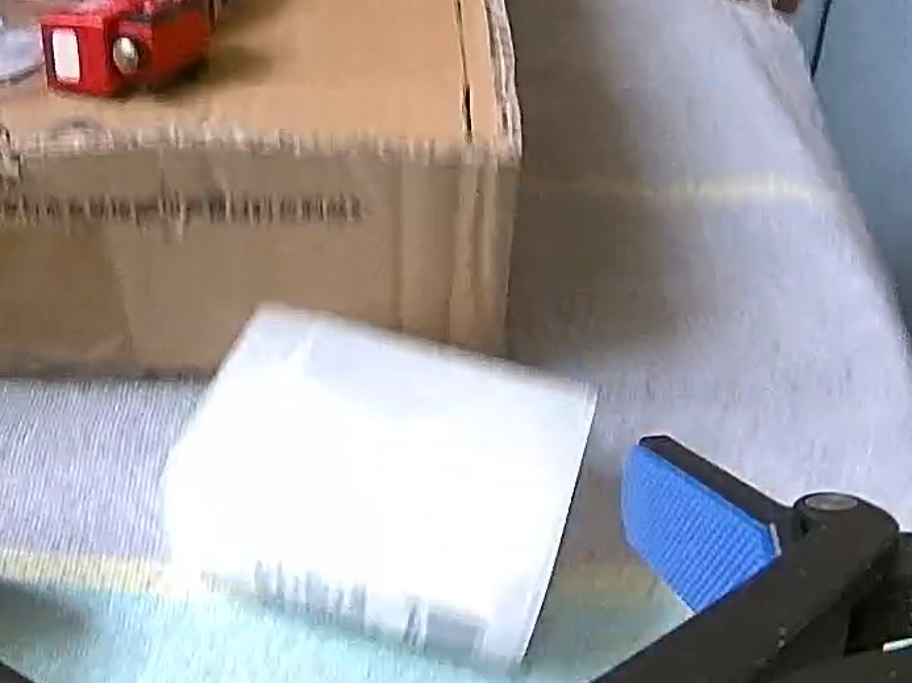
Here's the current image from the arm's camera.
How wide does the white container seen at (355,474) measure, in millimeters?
Somewhere near 82 millimeters.
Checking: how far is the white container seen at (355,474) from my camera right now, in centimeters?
About 20.0 centimeters.
